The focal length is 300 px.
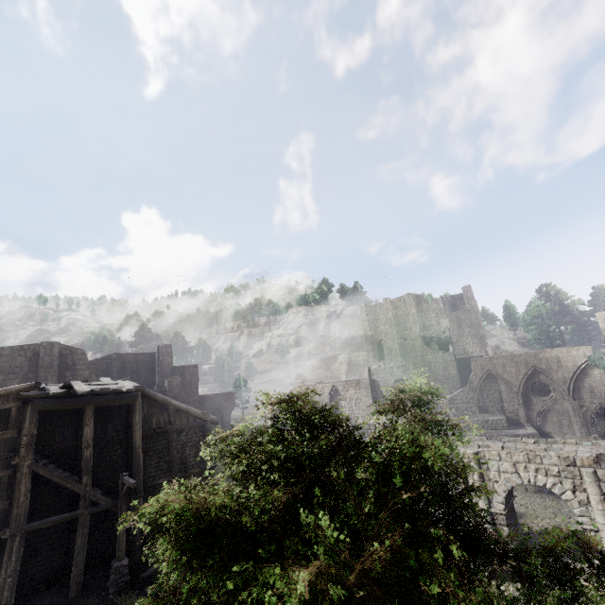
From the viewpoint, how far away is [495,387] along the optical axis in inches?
1277

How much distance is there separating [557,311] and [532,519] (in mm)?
55634

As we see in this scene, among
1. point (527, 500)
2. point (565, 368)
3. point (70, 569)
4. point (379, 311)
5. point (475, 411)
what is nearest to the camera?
point (70, 569)

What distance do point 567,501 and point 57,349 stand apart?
36.1 m

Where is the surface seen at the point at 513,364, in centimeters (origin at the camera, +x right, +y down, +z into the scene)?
(2196, 643, 3144)

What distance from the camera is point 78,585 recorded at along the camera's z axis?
13.4 metres

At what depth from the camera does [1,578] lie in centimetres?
1204

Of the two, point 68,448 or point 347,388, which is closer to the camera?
point 68,448

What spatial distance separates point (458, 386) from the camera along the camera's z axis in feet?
141

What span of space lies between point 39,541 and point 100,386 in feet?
24.1

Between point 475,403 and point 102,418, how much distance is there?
1361 inches

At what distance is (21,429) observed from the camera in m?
13.8

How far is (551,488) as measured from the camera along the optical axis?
13.7m

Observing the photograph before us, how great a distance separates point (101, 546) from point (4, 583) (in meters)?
4.48

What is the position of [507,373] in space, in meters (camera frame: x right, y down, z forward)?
(21.44, 7.48, 31.69)

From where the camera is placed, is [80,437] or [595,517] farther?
[80,437]

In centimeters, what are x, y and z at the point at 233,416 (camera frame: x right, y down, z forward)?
(-1317, 2189, 5812)

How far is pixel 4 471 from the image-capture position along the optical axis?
1300 centimetres

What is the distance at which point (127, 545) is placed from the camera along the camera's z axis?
652 inches

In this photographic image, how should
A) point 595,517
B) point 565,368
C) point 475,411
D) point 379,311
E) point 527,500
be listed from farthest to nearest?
1. point 379,311
2. point 475,411
3. point 565,368
4. point 527,500
5. point 595,517

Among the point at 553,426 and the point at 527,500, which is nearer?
the point at 527,500

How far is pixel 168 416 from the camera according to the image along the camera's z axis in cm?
1986

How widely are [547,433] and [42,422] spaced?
40306 millimetres
